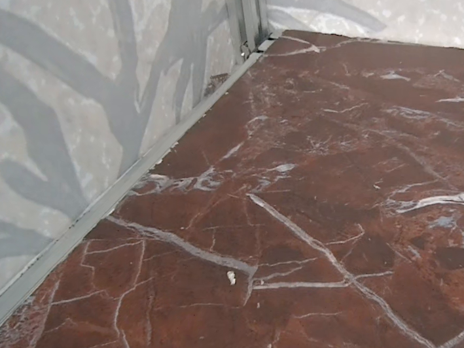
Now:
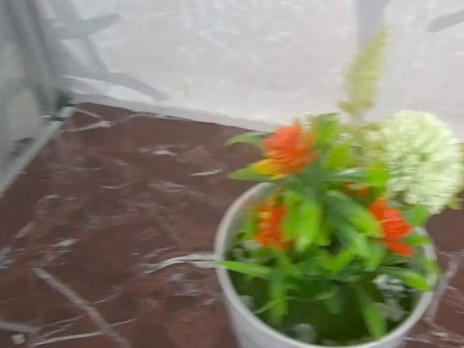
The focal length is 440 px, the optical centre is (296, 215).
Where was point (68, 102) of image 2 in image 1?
[268, 36]
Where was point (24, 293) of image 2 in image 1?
[235, 221]
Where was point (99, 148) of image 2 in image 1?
[312, 71]
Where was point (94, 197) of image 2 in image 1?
[312, 121]
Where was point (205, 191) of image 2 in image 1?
[462, 119]
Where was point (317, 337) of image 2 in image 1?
out of view
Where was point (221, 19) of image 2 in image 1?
out of view
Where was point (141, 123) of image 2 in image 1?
[361, 48]
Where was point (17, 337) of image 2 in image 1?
[229, 275]
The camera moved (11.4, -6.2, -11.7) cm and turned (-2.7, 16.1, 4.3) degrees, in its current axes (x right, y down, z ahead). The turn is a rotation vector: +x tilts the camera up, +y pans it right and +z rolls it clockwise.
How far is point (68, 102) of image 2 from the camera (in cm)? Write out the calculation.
Same point in image 1: (268, 36)
Lens distortion: small, but non-square pixels can throw off triangulation
Depth by eye ≈ 56.0 cm
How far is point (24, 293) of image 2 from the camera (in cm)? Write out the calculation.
Same point in image 1: (235, 221)
Lens distortion: small, but non-square pixels can throw off triangulation
Depth by eye ≈ 35.5 cm
